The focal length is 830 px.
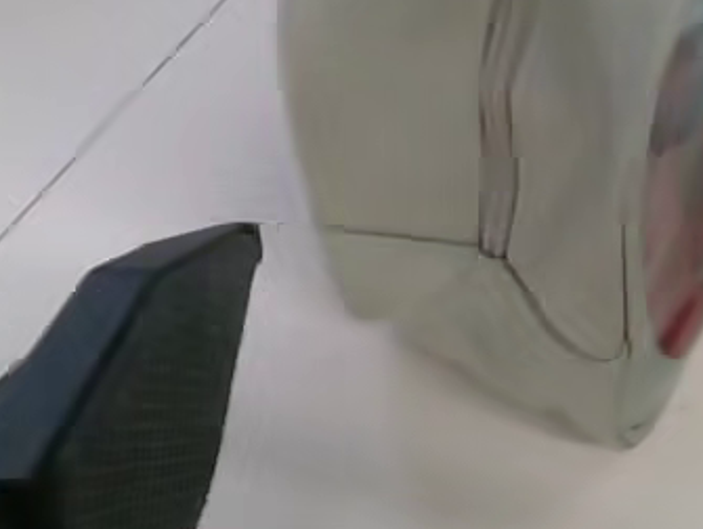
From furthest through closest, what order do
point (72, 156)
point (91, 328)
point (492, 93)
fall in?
point (72, 156)
point (492, 93)
point (91, 328)

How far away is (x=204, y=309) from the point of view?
0.286ft

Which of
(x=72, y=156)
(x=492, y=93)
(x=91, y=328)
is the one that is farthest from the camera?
(x=72, y=156)

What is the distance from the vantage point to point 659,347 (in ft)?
0.64

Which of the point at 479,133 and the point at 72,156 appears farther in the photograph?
the point at 72,156

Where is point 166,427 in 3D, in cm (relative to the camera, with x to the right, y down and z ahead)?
(-1.6, 1.4, 7.8)

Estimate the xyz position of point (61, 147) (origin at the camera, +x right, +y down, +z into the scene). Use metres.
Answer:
(-0.110, -0.046, 0.335)

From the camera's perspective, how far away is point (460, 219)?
16.3 centimetres

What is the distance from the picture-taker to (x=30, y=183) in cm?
32.9

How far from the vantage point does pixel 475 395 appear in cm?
23.2

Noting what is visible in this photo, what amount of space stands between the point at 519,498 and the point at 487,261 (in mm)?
78

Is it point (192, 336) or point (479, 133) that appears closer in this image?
point (192, 336)

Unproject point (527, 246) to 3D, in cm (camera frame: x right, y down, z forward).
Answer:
(3.4, -0.3, 15.8)

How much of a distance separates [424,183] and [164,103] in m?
0.20

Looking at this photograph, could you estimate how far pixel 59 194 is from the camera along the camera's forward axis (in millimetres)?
321

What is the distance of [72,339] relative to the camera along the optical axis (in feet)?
0.24

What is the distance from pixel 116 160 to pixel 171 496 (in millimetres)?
261

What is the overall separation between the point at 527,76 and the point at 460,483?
0.409ft

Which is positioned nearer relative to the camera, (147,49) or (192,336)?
(192,336)

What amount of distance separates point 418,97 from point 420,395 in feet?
0.36

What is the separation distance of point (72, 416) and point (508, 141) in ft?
0.31

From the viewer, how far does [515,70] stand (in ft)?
0.43

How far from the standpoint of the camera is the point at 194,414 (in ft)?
0.28
